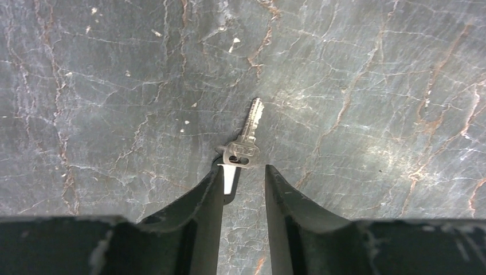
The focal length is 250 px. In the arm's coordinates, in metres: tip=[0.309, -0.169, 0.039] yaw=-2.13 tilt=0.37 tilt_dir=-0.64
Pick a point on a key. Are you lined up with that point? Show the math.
Key: pixel (246, 140)
Spot straight below the gripper: (242, 146)
Gap right in the picture ≈ 0.003 m
Gap up in the picture ≈ 0.005 m
Picture right, in the arm's axes = (cos(yaw), sin(yaw)) = (cos(-2.13), sin(-2.13)) = (-0.531, -0.848)
Picture up, in the arm's axes = (-sin(yaw), cos(yaw)) = (0.848, -0.531)
Move = gap right × picture right + gap up × picture up = 0.003 × (-0.531, -0.848) + 0.005 × (0.848, -0.531) = (0.003, -0.005) m
Goal = tip + move = (0.309, -0.169) + (0.003, -0.005) = (0.312, -0.174) m
Distance to move = √(0.003² + (-0.005)²) = 0.006 m
Lined up (within 0.02 m)? 0.006 < 0.02, so yes
